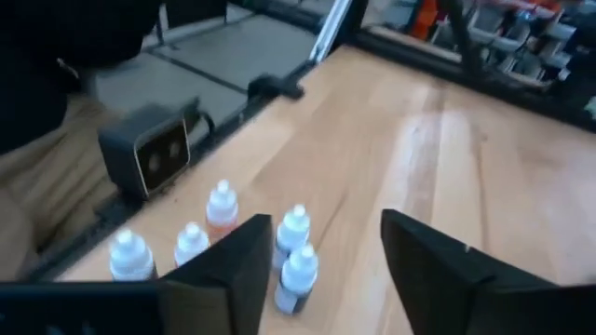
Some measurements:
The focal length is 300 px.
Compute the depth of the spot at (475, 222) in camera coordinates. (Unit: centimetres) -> Roughly 25.1 centimetres from the viewpoint.
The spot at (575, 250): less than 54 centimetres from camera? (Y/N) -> Y
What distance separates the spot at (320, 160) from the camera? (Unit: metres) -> I'd say 0.272 metres.
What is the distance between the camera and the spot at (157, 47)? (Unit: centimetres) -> That's 211.3 centimetres.
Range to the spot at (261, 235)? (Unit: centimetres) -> Maybe 8.3 centimetres.
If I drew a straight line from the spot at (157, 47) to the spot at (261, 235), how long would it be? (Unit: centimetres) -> I get 241.7 centimetres.
